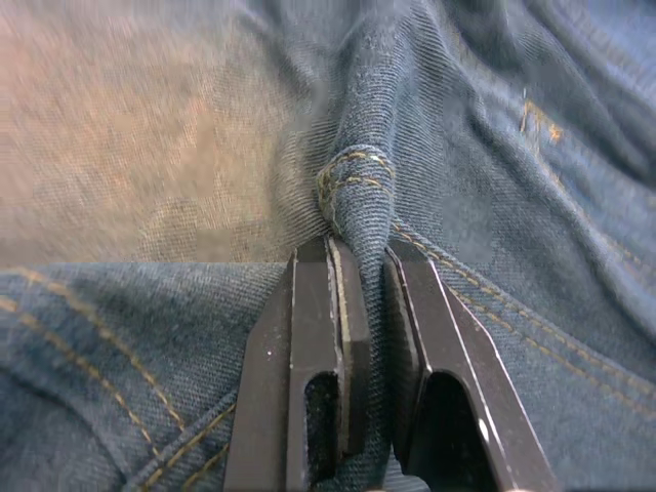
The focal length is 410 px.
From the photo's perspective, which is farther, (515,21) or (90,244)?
(515,21)

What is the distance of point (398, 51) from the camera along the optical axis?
115 millimetres

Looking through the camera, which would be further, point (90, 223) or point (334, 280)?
point (90, 223)

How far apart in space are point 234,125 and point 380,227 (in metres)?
0.065

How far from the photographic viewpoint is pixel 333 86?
0.118m

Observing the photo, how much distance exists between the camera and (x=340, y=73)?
119 mm

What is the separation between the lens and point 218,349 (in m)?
0.081

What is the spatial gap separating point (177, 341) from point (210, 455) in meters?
0.022

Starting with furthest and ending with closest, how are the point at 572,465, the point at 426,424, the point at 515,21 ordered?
the point at 515,21 → the point at 572,465 → the point at 426,424

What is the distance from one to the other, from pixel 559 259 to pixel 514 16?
94 millimetres

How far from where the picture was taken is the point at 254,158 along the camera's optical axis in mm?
120

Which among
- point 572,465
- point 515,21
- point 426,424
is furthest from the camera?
point 515,21

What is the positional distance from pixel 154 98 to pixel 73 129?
0.024 meters

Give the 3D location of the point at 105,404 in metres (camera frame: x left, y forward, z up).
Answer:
(0.042, 0.075, -0.030)

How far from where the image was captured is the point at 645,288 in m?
0.120

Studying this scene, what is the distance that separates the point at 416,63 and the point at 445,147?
2.7 centimetres

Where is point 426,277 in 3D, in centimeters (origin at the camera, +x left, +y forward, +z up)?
(-1.8, 7.3, -0.6)

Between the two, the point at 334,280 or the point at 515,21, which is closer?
the point at 334,280

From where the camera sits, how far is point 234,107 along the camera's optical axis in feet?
0.419

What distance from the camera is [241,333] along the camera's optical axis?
8.2 centimetres

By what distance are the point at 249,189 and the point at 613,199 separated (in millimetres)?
125

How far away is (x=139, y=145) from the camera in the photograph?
0.373ft

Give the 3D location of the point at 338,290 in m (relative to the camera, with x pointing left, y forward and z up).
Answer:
(-0.002, 0.070, -0.008)
